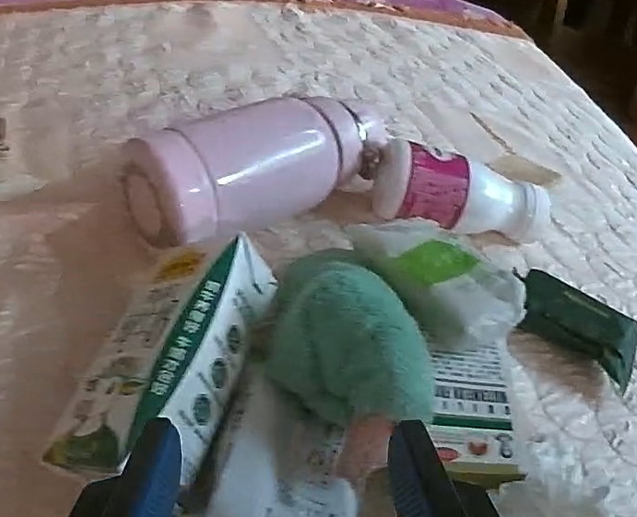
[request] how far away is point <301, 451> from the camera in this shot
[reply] Depth: 20.5 centimetres.
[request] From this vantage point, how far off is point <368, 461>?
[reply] Roughly 18.4 centimetres.
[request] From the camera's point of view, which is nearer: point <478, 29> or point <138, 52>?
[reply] It looks like point <138, 52> is nearer.
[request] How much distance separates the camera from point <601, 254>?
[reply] It's 37.3 centimetres away.
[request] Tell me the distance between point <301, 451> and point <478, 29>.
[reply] Just about 63.0 centimetres.
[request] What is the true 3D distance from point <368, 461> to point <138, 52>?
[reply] It's about 42.3 centimetres.
